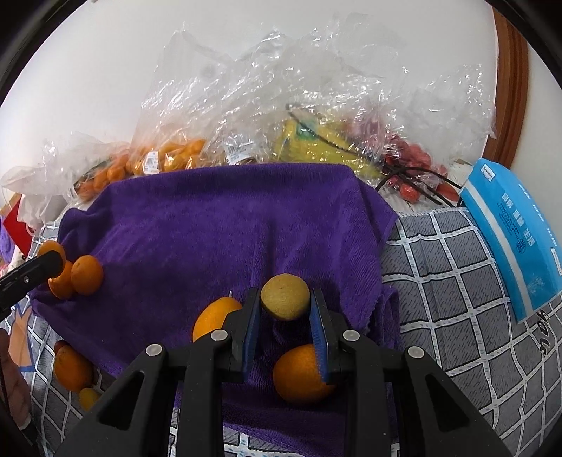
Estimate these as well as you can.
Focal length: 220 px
Input: If one arm comes in from the left edge of the photo and another from the right, which arm is farther from the purple towel located at [174, 242], right or left?
Output: right
Input: If I flick the purple towel located at [174, 242] sideways toward whichever left-or-right border of the image is farthest, does it go right or left?
Output: right
Input: A person stands across from the camera looking straight at it. To that person, is the yellowish fruit located at [211, 319] on the left or right side of the small orange located at [297, 381]?
Output: right
